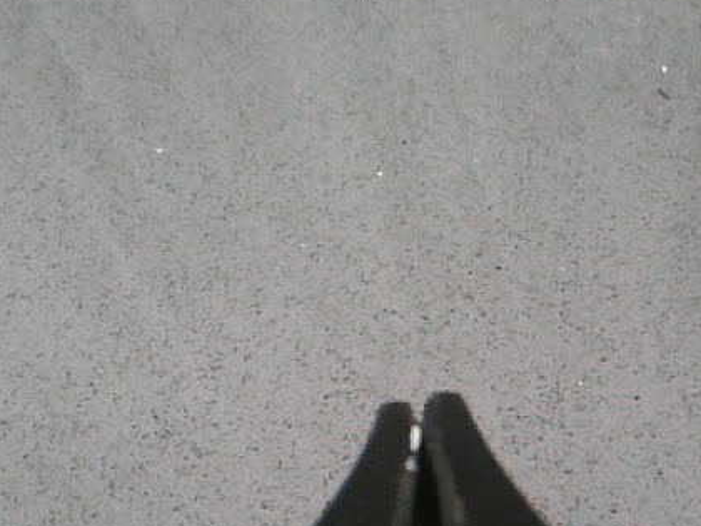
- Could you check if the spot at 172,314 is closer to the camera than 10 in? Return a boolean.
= false
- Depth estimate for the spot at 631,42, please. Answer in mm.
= 518
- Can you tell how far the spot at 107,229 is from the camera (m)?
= 0.509
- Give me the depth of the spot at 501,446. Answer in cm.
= 38.1
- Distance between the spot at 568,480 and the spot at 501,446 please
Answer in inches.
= 1.3
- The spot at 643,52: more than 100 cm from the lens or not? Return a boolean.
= false
